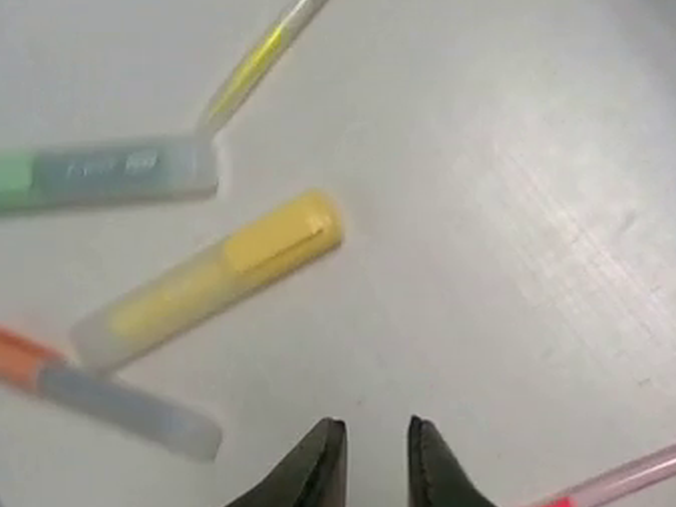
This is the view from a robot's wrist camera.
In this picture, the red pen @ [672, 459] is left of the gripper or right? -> Right
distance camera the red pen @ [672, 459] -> Approx. 11.7 inches
